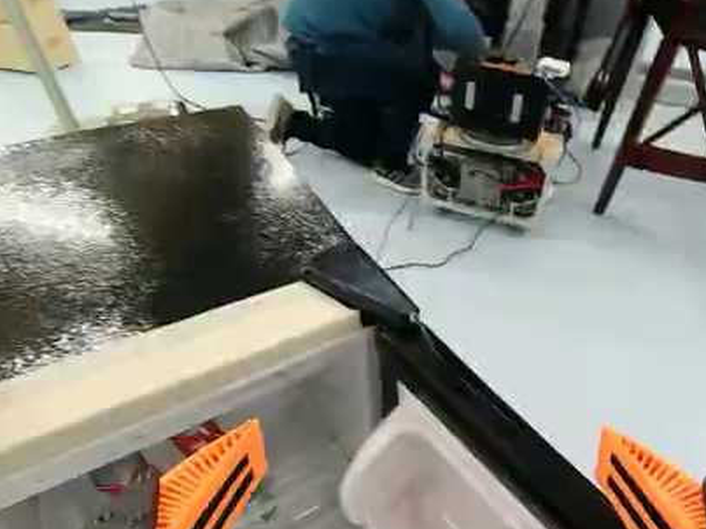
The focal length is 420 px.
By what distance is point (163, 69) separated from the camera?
3.234m

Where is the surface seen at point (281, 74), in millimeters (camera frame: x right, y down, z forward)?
(-429, -1204, 3126)

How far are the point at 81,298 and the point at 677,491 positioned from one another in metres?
0.369

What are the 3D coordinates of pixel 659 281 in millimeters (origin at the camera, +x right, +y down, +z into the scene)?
(1174, 47, 1446)

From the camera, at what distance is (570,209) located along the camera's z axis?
73.35 inches

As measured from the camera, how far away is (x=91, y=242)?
0.385 meters

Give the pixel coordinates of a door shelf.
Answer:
[428,508]

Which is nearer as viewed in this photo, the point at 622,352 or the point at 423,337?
the point at 423,337

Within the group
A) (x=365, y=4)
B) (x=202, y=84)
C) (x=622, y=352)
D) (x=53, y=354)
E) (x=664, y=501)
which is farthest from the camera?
(x=202, y=84)

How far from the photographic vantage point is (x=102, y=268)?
0.358 m

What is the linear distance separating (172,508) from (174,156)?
425 mm

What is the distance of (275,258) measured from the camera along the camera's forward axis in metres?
0.353

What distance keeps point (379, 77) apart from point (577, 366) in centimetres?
128.3

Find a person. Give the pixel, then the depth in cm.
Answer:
(375, 35), 168.8 cm

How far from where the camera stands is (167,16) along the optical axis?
3957mm

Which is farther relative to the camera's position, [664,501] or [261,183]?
[261,183]

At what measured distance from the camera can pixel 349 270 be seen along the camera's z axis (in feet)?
1.041

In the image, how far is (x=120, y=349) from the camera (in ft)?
0.953

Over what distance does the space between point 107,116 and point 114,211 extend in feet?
8.437
